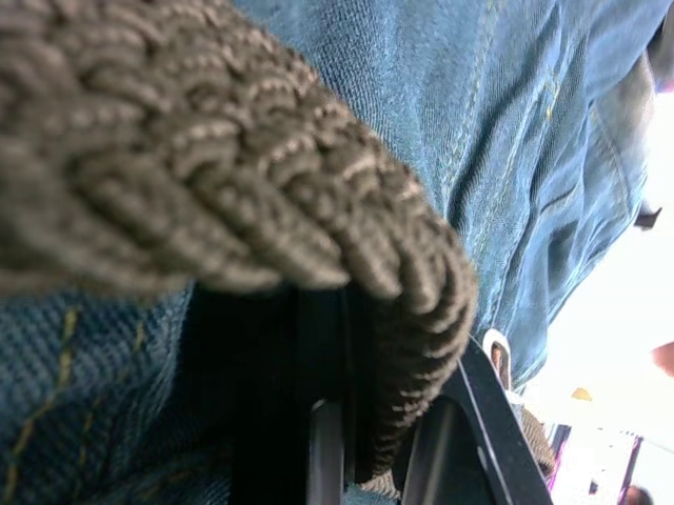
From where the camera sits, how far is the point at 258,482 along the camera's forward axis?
5.4 cm

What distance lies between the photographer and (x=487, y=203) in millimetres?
138

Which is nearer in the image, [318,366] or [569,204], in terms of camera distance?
[318,366]

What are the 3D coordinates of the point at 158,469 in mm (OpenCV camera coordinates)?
(-28, 35, 65)

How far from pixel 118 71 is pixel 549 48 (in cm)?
16.3

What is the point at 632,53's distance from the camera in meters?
0.214

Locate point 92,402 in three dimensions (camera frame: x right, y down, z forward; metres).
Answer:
(-0.034, 0.021, 0.057)

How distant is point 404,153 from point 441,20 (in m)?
0.037

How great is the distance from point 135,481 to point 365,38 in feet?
0.297

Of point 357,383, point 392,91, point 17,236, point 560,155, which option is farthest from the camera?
point 560,155

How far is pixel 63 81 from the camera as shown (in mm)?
38

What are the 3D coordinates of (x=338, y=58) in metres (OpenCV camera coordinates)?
(0.000, -0.038, 0.081)

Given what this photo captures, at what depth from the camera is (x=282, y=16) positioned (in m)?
0.074

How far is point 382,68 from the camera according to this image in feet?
0.296

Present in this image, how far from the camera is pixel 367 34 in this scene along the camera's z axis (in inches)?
3.35

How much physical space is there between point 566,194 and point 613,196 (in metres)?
0.063

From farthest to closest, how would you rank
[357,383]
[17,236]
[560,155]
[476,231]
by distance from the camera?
[560,155] → [476,231] → [357,383] → [17,236]

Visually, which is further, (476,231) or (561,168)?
(561,168)

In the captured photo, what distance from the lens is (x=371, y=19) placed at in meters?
0.085

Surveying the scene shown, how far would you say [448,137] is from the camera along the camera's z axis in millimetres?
116

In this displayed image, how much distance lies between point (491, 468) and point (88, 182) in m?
0.057

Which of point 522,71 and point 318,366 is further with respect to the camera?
point 522,71

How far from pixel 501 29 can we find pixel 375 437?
127 millimetres
